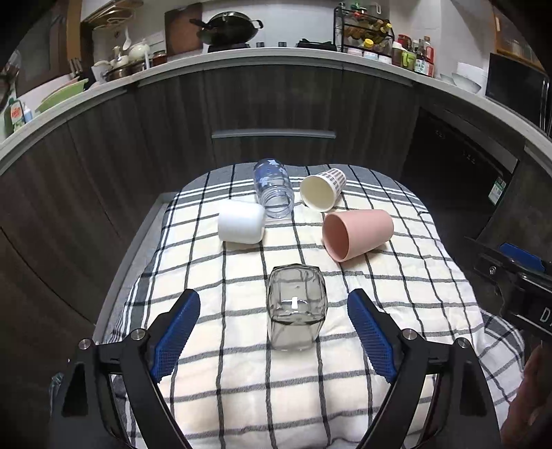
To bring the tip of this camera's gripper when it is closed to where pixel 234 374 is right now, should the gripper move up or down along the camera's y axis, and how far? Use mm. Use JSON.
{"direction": "down", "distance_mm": 127}

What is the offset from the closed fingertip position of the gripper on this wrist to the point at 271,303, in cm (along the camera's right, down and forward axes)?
(-0.2, 2.8, 5.1)

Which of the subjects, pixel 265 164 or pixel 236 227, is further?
pixel 265 164

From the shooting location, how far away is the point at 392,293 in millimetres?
274

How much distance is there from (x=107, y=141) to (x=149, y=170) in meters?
0.37

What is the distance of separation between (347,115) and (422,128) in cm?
37.5

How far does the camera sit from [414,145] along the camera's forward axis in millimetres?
810

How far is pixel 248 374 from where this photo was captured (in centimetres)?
20.2

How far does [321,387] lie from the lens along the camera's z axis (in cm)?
18.9

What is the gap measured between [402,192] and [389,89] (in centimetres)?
62.7

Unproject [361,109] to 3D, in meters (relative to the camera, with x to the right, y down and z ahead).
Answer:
(0.402, -0.566, 0.785)

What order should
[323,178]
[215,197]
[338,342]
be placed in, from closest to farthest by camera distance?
[338,342] < [323,178] < [215,197]

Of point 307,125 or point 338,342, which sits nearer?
point 338,342

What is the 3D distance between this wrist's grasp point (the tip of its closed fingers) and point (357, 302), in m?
0.05

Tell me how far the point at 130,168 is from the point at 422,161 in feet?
4.55

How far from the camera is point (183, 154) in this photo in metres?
0.97

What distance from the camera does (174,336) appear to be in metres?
0.07

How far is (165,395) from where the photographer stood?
0.17 meters

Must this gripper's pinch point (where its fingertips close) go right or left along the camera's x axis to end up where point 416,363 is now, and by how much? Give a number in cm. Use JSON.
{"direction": "right", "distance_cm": 4.9}

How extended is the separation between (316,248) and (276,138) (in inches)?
29.59

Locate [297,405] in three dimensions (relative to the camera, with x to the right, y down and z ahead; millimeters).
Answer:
(26, 189, 174)

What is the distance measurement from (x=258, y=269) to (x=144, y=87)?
1.02 metres

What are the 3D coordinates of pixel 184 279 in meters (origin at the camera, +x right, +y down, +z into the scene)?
(-0.135, 0.069, 0.295)

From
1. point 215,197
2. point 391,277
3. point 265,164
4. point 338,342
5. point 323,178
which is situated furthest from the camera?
point 215,197

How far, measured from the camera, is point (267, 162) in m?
0.40

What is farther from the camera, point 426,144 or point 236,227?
point 426,144

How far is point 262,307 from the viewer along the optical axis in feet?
0.88
